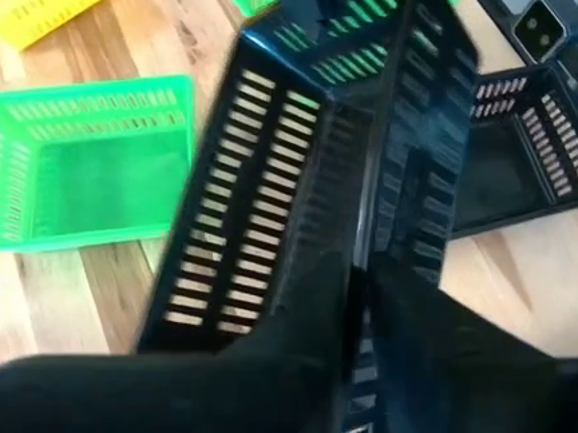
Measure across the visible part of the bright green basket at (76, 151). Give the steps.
Actual size ~ 11.4 cm
Edges: (63, 87), (77, 246)
Size in pixels = sqrt((77 - 63)**2 + (246 - 87)**2) = 160 px
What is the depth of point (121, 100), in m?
0.32
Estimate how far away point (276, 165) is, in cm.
20.8
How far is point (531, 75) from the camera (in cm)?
31.5
